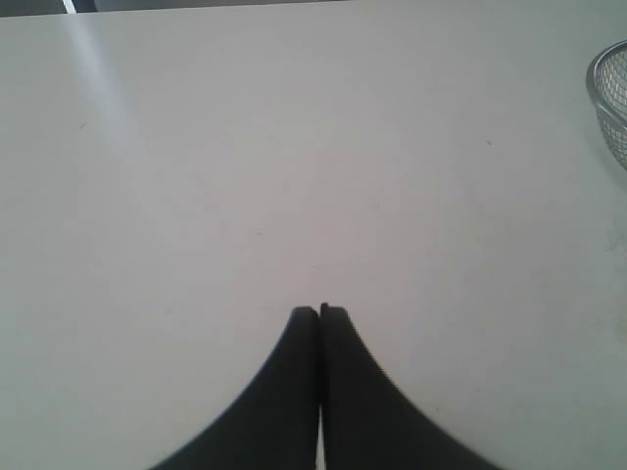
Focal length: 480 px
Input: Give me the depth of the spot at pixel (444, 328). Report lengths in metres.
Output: 0.265 meters
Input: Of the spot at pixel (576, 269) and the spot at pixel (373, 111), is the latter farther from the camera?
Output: yes
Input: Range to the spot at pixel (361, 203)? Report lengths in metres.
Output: 0.345 meters
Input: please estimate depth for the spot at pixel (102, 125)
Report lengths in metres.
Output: 0.438 meters
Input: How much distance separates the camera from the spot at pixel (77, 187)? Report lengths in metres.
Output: 0.373 meters
